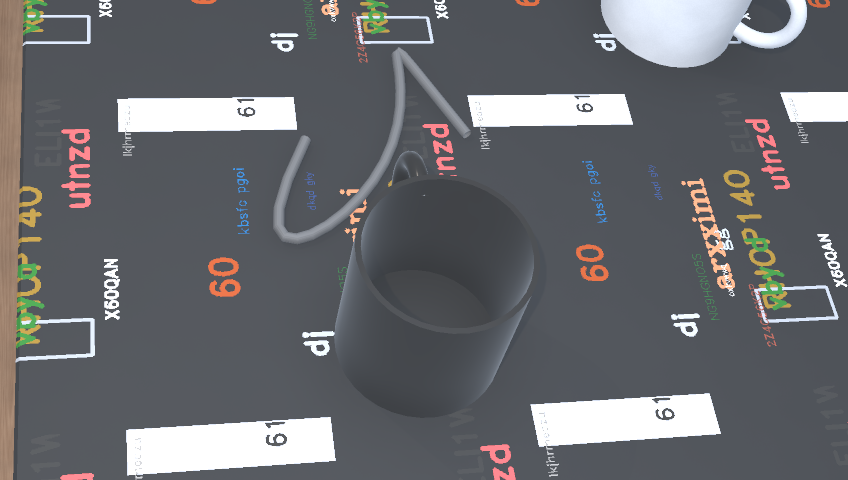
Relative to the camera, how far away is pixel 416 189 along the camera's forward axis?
662 millimetres

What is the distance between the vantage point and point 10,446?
5.144ft

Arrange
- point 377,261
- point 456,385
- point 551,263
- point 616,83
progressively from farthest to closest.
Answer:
point 616,83
point 551,263
point 377,261
point 456,385

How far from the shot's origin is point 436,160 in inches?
30.75

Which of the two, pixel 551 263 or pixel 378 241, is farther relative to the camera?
pixel 551 263

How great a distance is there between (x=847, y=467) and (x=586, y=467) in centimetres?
14.8

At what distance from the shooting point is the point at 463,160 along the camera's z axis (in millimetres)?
784

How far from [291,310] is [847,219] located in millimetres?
352

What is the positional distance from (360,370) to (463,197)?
104mm

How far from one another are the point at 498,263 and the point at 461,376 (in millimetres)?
70

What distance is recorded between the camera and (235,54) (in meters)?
0.800

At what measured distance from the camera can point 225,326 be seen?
2.289ft

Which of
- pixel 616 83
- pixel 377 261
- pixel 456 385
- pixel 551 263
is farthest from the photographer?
pixel 616 83

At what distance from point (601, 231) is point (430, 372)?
178mm

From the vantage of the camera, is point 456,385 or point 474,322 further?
point 474,322

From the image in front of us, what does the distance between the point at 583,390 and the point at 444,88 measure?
0.708 ft

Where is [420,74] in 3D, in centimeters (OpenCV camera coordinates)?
(-0.2, -10.2, 80.7)

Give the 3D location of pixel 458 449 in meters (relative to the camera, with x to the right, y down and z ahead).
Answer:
(0.018, 0.109, 0.681)

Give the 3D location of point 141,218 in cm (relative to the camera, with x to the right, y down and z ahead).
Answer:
(-15.7, -1.2, 72.6)

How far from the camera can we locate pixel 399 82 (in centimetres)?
80.1

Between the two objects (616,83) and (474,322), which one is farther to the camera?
(616,83)

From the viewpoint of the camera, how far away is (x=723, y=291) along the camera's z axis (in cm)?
76.4

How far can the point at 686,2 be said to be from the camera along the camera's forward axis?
0.806 meters
